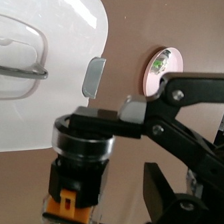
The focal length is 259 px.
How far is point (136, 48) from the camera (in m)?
0.68
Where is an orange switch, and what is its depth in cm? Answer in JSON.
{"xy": [79, 172], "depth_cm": 17.4}
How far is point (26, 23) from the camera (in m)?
0.30
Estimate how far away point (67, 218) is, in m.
0.18
